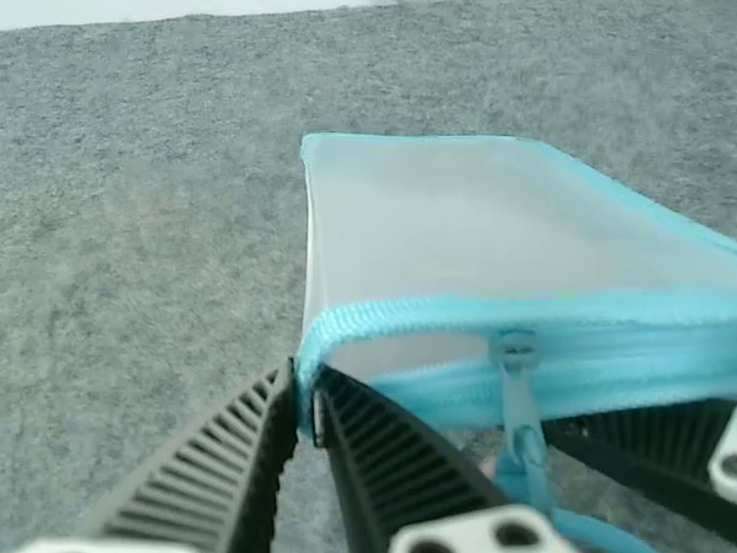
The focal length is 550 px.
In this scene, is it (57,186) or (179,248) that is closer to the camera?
(179,248)

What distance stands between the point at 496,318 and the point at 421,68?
280mm

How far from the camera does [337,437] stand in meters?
0.101

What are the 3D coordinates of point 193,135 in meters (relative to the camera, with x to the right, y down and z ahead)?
(-0.103, -0.083, 0.325)

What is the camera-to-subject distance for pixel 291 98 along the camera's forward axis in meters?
0.343

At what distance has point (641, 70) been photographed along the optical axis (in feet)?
1.164

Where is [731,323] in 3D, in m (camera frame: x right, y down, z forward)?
(0.084, 0.011, 0.129)

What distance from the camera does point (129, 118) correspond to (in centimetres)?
33.4

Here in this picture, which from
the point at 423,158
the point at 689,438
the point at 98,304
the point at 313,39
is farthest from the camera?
the point at 313,39

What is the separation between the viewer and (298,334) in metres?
0.247

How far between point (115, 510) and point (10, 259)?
0.800ft

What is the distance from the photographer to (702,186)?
0.298m

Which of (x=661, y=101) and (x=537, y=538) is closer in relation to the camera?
(x=537, y=538)

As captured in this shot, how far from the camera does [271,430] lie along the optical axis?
0.101 meters

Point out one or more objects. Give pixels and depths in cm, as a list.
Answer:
- zipper slider (515,351): 12.5 cm

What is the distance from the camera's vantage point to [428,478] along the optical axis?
8.9 centimetres

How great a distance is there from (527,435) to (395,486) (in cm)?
4.7

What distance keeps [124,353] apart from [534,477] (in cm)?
18.6
